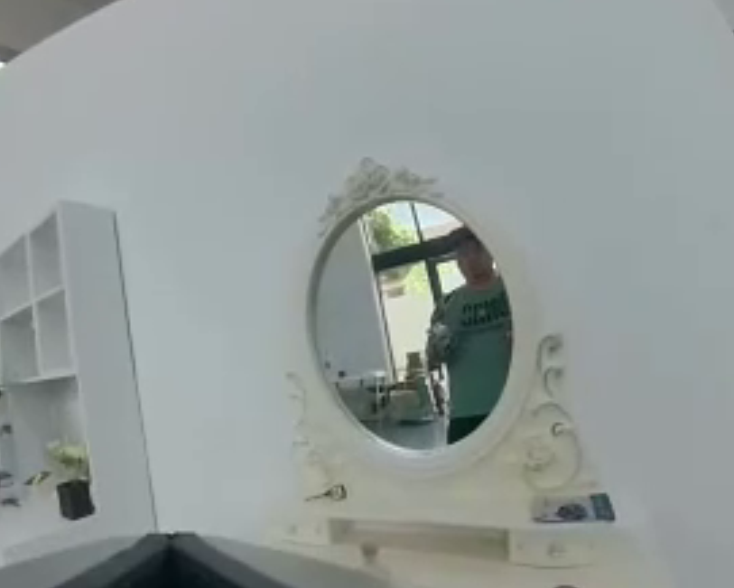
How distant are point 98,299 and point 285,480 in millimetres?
903

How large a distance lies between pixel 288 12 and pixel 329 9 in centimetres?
14.0

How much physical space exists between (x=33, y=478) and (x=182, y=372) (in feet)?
2.942

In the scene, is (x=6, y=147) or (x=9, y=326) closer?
(x=9, y=326)

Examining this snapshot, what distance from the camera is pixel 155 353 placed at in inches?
49.96

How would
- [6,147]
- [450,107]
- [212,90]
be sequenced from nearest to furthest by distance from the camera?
[450,107] < [212,90] < [6,147]

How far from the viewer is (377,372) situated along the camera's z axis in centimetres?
100.8

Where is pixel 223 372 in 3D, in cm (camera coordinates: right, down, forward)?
(-40.7, 23.2, 114.6)

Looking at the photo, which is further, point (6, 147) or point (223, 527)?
point (6, 147)

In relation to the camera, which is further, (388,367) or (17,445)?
(17,445)

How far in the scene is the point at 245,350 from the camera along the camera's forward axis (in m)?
1.121

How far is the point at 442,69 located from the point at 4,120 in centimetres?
279.4

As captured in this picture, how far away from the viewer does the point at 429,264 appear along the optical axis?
3.194 feet

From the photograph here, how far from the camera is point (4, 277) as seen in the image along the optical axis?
1355 millimetres

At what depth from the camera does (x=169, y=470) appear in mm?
1227

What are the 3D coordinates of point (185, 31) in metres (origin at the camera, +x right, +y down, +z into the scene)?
(-0.561, -0.975, 1.270)

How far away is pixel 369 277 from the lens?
1023 mm

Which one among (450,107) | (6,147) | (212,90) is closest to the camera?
(450,107)

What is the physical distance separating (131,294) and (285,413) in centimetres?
76.9

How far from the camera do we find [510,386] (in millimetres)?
868

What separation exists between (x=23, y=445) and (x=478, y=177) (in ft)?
6.410

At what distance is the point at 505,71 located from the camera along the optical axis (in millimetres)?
901

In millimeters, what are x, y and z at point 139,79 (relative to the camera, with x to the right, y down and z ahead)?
(-811, -883, 1364)
